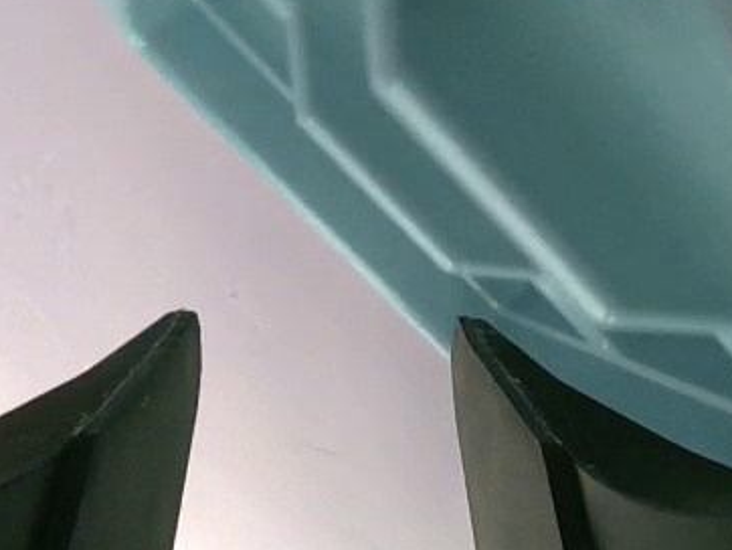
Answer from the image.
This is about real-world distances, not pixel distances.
how far between the point at [324, 168] and the point at [571, 362]
No need to be exact. 163 millimeters
Depth reading at the point at [288, 132]? No need to be exact. 422 millimeters
Looking from the camera, how much further away is the point at [326, 379] than the point at [571, 362]? No need to be exact. 370 millimeters
Estimate the distance that separates the point at [534, 239] and the point at [686, 334]. No need to be exact. 140 millimeters
